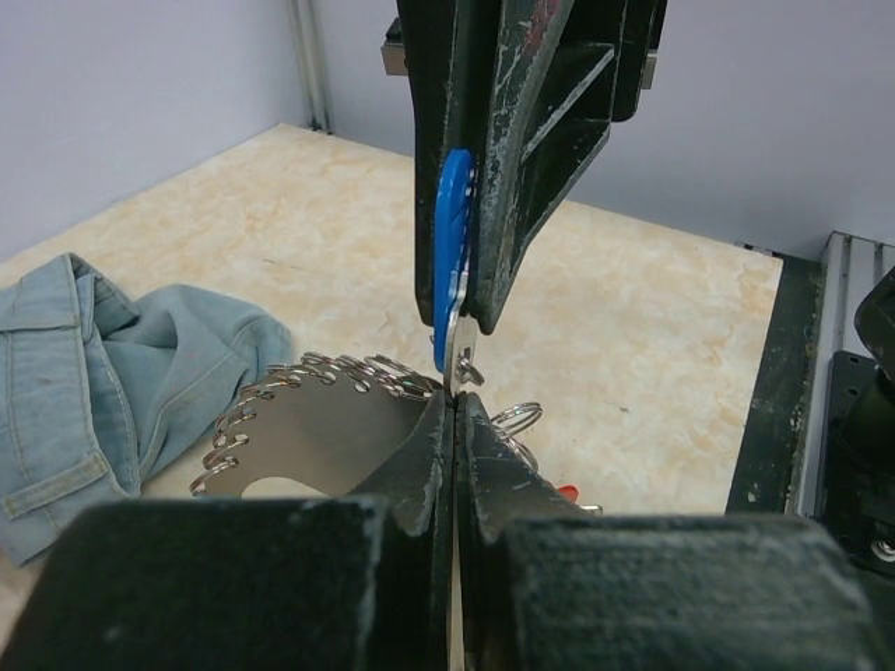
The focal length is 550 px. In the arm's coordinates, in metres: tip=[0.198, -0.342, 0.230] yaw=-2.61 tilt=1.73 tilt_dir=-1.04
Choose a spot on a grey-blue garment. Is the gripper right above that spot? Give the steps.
Grey-blue garment: pixel (113, 383)
Where the gripper would land: (458, 406)
Offset right in the picture ≈ -0.246 m
Offset up in the picture ≈ 0.163 m
Picture right, in the arm's axes = (cos(yaw), sin(yaw)) = (cos(-2.61), sin(-2.61)) = (-0.862, -0.507)
Picture up, in the arm's axes = (-sin(yaw), cos(yaw)) = (0.507, -0.862)
Move = offset right * picture right + offset up * picture up = -0.246 * (-0.862, -0.507) + 0.163 * (0.507, -0.862) = (0.295, -0.016) m
New position = tip + move = (0.198, -0.342) + (0.295, -0.016) = (0.493, -0.358) m
Distance to move = sqrt(0.295^2 + (-0.016)^2) = 0.295 m
Lined up (within 0.02 m)? 0.295 >= 0.02, so no
